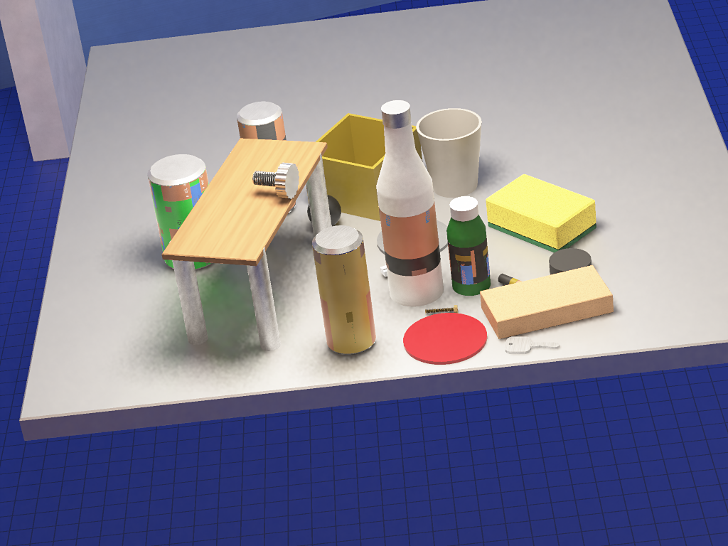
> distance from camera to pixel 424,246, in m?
Roughly 2.05 metres.
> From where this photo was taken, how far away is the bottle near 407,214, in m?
Roughly 2.02 metres.
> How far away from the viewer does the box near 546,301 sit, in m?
Roughly 2.03 metres.
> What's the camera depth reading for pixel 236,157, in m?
Roughly 2.15 metres.
